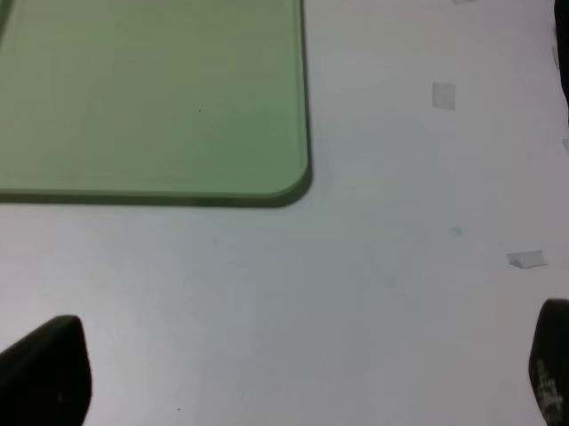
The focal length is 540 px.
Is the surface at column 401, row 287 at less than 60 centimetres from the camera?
yep
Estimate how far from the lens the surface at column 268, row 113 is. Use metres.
0.449 metres
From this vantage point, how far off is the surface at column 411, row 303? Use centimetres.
37.5 centimetres
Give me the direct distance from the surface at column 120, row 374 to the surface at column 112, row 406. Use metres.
0.019 metres
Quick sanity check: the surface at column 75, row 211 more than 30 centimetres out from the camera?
yep
